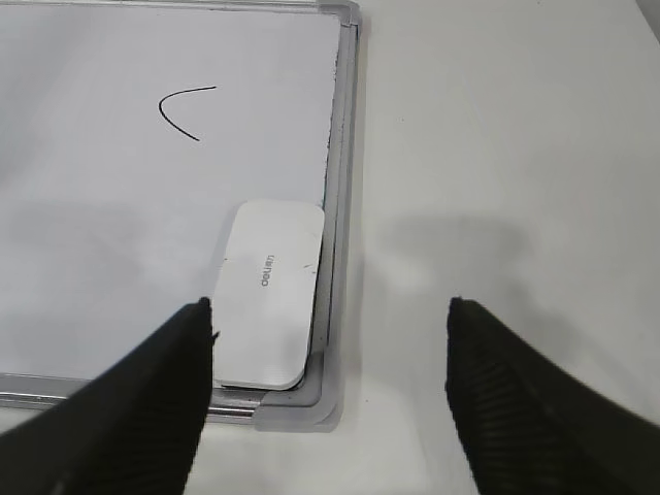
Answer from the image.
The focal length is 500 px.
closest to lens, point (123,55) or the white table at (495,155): The white table at (495,155).
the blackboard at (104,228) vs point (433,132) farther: Point (433,132).
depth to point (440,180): 42 cm.
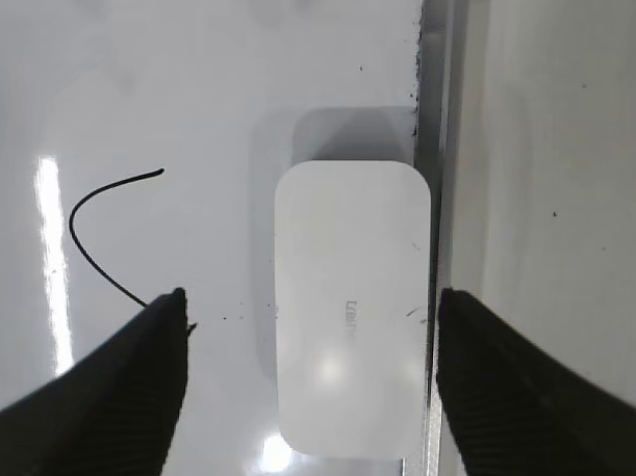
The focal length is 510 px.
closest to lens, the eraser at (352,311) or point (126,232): The eraser at (352,311).
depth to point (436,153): 22 cm.
